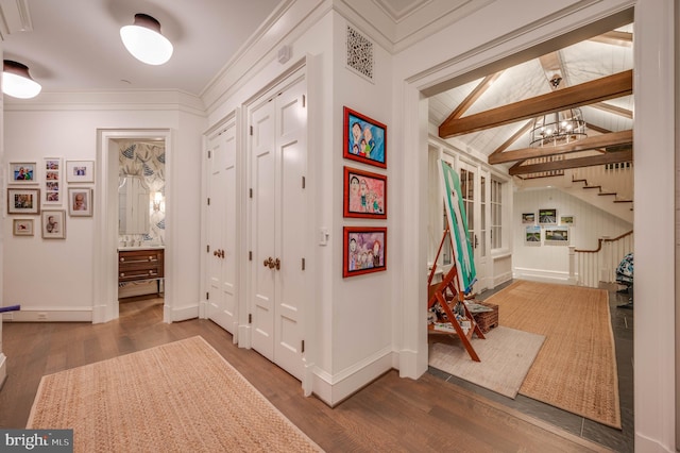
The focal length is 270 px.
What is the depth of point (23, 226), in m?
3.643
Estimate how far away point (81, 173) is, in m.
3.682
